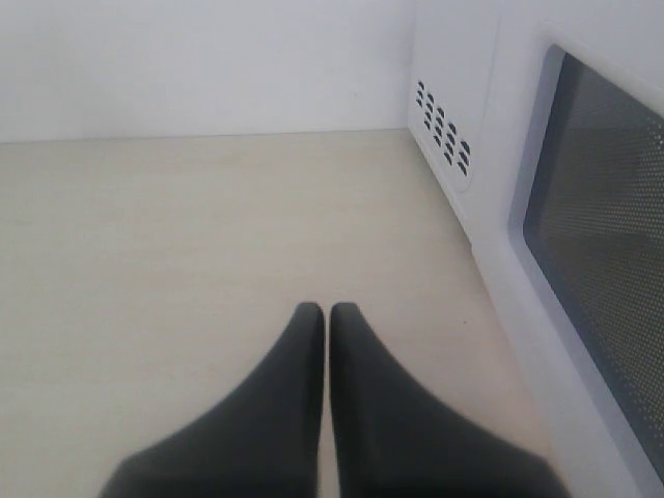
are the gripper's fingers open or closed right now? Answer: closed, or very nearly
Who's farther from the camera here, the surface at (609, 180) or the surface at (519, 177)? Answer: the surface at (519, 177)
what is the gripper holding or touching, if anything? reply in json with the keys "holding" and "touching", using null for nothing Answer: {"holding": null, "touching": null}
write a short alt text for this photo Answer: a dark two-fingered gripper over a bare, pale surface with white walls and a dark mesh-like panel on the right.
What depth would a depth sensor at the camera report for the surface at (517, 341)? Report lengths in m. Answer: around 0.350 meters
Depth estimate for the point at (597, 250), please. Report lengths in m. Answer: around 0.264 meters
